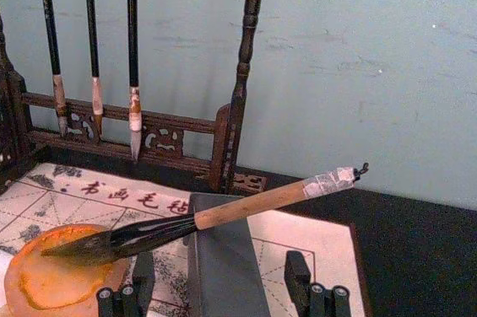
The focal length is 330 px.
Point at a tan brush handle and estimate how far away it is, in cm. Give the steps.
Position in the image: (311, 190)
Endpoints: (195, 220), (358, 174)
Apparent size = sqrt((358 - 195)^2 + (220 - 174)^2) = 169 px
Real size: about 11.5 cm
Depth = focal length * real size / apparent size = 330 * 11.5 / 169 = 22.5 cm
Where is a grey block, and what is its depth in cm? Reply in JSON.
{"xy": [226, 293], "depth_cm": 20.6}
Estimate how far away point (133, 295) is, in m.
0.14
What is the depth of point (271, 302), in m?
0.27
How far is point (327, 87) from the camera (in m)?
0.40
